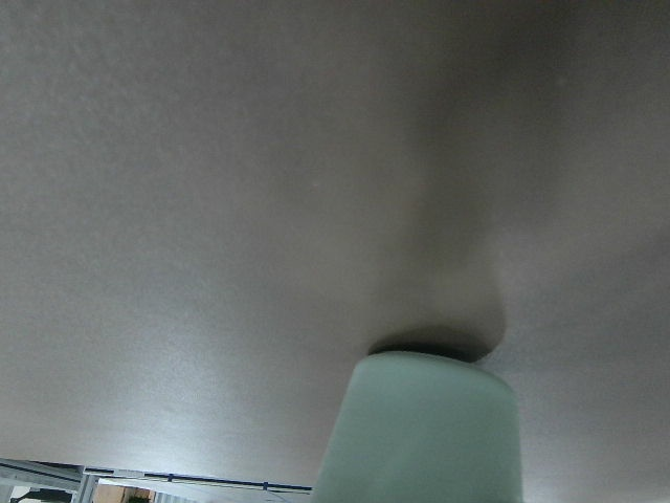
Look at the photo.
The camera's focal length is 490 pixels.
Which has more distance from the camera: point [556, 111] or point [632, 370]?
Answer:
Point [632, 370]
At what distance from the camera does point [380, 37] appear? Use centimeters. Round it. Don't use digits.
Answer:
Seven centimetres
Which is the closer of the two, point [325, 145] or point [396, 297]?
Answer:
Point [325, 145]
